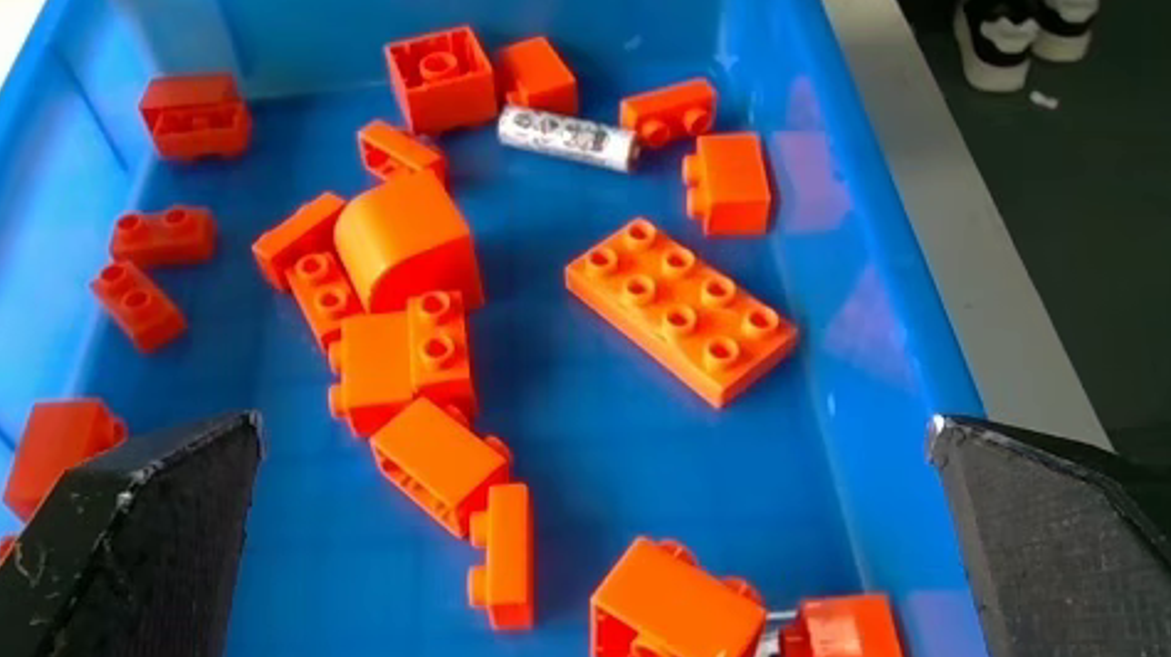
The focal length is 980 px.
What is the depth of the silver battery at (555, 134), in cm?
31.7
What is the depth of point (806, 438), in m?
0.243
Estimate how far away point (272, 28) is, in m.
0.336
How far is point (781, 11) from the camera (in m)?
0.278
